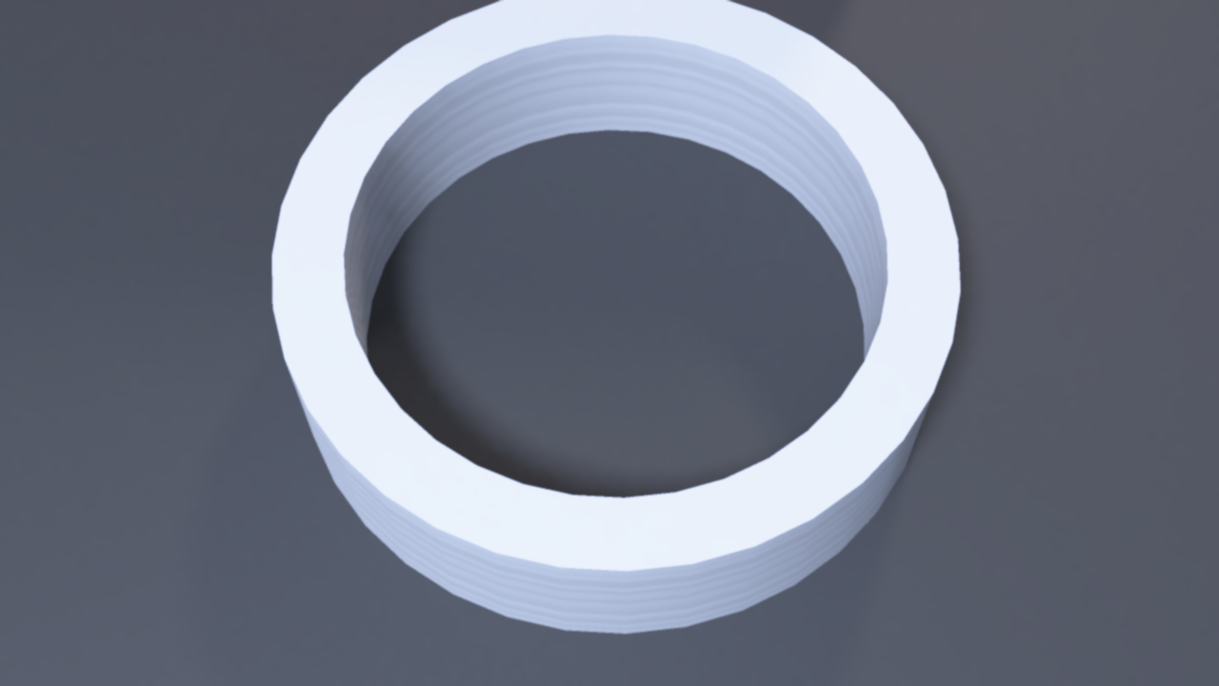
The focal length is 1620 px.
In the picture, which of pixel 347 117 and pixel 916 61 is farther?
pixel 916 61

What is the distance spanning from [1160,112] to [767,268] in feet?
0.239

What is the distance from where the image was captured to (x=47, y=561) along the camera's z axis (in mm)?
230

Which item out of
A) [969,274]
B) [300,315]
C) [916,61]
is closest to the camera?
[300,315]

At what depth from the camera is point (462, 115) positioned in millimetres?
249

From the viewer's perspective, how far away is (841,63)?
0.795 ft

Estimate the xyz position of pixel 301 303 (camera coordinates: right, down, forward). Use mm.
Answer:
(-42, -5, 222)

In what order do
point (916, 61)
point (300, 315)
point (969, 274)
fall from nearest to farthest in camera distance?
1. point (300, 315)
2. point (969, 274)
3. point (916, 61)

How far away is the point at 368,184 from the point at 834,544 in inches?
3.31

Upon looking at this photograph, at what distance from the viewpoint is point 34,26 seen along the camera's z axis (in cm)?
27.7

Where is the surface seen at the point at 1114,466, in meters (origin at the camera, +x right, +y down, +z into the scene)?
(0.074, 0.018, 0.237)

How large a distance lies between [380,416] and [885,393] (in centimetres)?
6.7

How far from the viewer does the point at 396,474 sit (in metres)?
0.210

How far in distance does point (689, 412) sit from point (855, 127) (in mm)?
48

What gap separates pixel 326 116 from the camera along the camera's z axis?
26.7 centimetres

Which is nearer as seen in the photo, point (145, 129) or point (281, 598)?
point (281, 598)

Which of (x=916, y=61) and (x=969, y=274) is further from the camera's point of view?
(x=916, y=61)

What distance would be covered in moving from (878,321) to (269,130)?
10.6cm

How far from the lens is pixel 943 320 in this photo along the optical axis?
221mm

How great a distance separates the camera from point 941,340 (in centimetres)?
21.9

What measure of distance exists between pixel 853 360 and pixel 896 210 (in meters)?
0.027

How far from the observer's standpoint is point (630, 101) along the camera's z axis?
0.850ft

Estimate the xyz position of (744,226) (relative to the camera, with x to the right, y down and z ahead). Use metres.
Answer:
(0.021, -0.018, 0.257)
